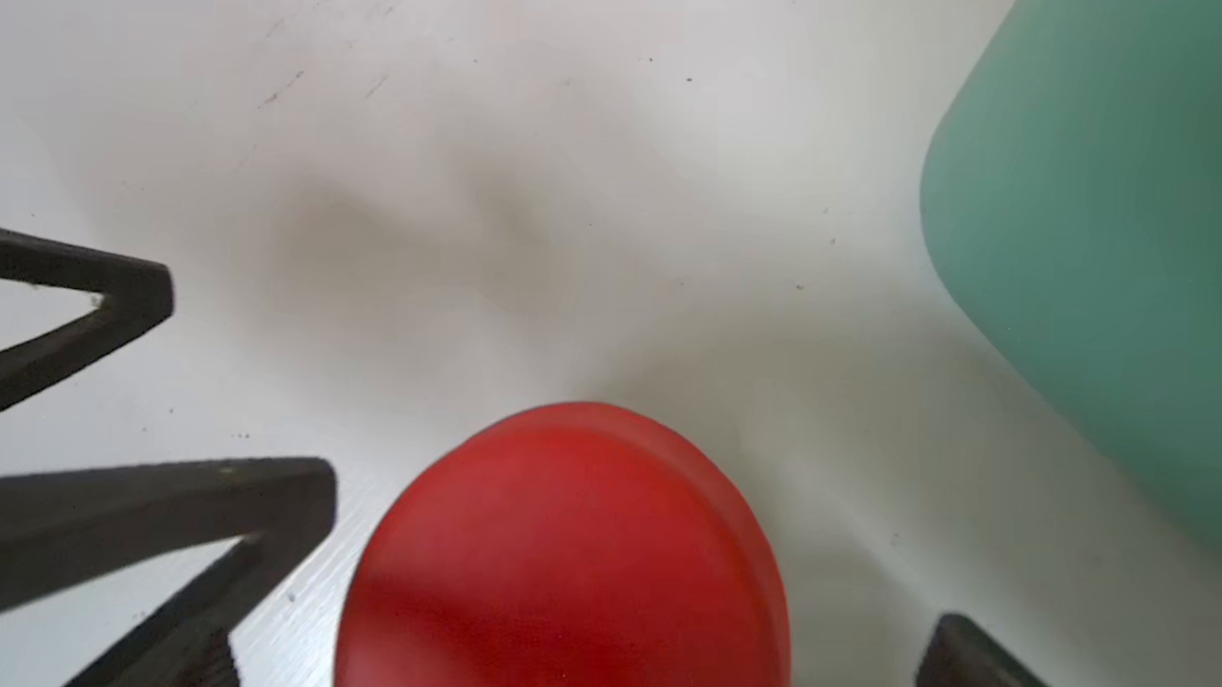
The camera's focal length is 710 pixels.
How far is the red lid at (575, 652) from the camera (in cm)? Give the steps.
Physical span: about 6.5 cm
Edge pixels: (337, 652), (788, 652)
Span in the image = 788 - 337 = 451 px
Distance = focal length * physical span / span in the image = 710 * 6.5 / 451 = 10.2 cm
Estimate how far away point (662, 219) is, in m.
0.245
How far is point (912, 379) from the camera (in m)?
0.222
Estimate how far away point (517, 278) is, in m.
0.248
